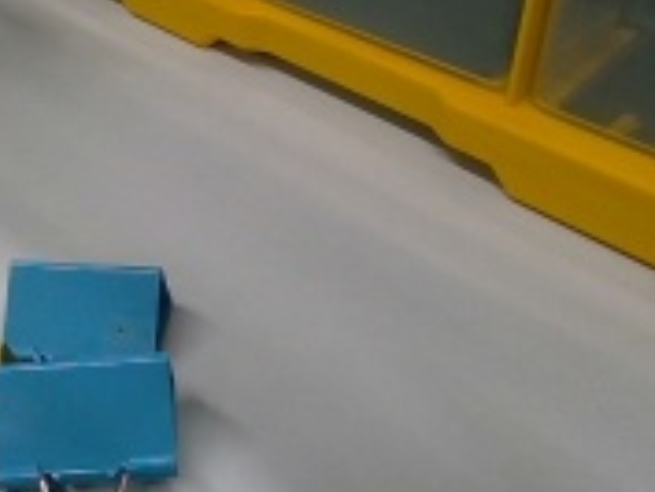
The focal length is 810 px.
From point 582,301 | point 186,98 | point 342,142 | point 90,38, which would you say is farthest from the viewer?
point 90,38

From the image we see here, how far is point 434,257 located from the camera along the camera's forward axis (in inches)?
9.32

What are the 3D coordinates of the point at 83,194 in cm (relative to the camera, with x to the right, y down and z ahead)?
(-8.1, -1.7, 25.8)

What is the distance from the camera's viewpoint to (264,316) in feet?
0.72

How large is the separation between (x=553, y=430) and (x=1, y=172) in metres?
0.19

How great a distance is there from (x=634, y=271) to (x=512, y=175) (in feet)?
0.14

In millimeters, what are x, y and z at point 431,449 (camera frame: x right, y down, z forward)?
(23, 47, 191)

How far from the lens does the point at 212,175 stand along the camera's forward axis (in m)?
0.26

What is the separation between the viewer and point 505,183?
10.00 inches

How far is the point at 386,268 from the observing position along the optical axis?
234 mm

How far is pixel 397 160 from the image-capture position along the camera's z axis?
27.0cm

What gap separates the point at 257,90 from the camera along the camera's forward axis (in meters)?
0.30

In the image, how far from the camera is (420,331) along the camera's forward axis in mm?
217

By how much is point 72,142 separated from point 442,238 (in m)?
0.13

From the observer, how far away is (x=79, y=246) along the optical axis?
0.24 meters

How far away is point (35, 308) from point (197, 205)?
0.230ft

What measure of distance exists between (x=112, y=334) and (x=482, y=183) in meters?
0.13

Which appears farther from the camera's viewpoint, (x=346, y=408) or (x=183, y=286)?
(x=183, y=286)

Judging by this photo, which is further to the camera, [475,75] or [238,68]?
[238,68]

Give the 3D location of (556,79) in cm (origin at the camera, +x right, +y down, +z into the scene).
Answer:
(6.3, -4.7, 23.9)

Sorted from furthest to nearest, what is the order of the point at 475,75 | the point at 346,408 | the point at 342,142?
the point at 342,142, the point at 475,75, the point at 346,408

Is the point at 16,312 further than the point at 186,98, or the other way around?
the point at 186,98

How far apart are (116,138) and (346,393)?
0.13 m
